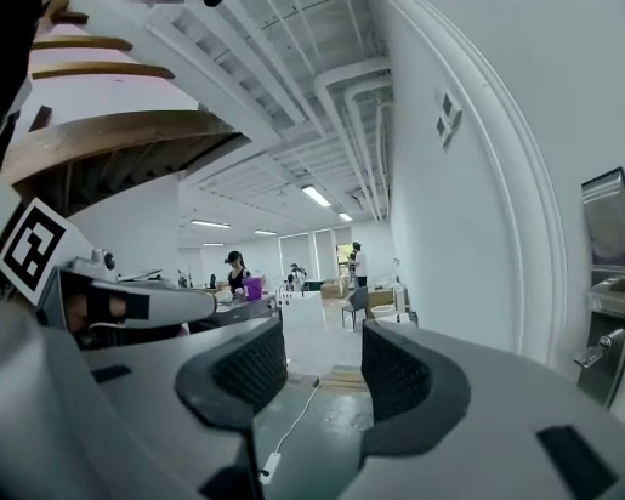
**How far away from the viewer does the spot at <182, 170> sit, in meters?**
2.129 meters

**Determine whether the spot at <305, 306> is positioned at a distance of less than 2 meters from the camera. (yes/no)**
No

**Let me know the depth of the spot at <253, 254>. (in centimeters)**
449.4 centimeters

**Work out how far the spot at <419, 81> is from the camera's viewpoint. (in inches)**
19.5 inches

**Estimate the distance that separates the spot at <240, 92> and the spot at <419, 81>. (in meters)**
1.336 meters

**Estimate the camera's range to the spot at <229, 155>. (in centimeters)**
183.2 centimeters

